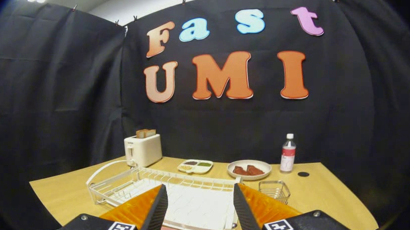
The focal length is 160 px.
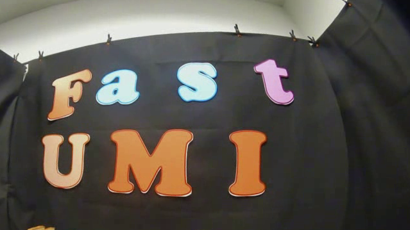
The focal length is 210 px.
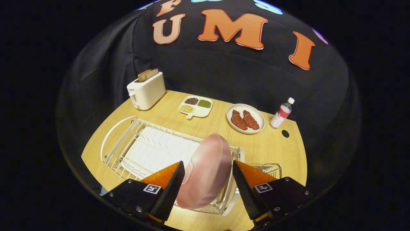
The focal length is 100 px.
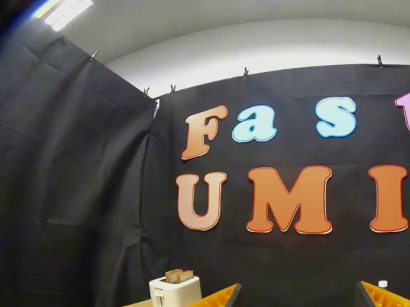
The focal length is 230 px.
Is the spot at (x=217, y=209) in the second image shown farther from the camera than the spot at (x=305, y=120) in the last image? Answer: no
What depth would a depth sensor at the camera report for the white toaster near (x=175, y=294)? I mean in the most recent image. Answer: about 0.590 meters
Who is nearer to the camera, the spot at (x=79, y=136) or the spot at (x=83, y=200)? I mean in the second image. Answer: the spot at (x=83, y=200)
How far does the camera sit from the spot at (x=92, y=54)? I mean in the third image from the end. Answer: about 1.053 meters
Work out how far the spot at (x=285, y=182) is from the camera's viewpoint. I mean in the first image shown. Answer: about 0.486 meters
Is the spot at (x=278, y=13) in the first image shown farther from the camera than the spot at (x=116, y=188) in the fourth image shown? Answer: no
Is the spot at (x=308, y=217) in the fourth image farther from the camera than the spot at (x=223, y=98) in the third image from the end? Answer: no
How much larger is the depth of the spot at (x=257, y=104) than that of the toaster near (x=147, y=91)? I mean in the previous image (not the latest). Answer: about 0.172 meters
